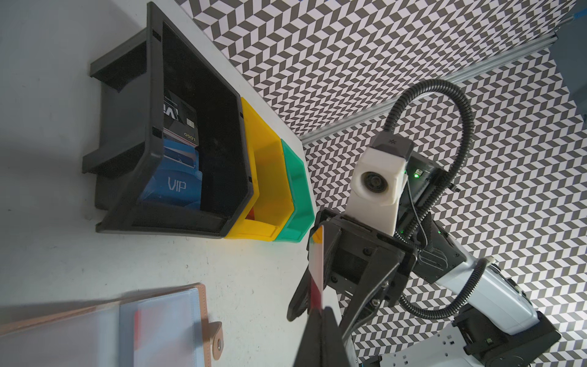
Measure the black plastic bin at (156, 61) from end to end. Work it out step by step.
Physical size ~ 18.4 cm
Edge pixels: (165, 233), (175, 26)
Size in pixels = sqrt((175 - 165)**2 + (233 - 26)**2) = 207 px
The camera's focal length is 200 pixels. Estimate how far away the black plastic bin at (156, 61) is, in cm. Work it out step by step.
Distance = focal length * physical size / size in pixels = 200 * 18.4 / 207 = 17.8 cm
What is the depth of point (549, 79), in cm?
69.5
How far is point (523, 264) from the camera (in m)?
0.686
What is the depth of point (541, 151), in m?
0.691
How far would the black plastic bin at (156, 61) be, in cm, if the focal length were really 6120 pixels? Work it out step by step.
Distance = focal length * physical size / size in pixels = 6120 * 18.4 / 207 = 544.0 cm
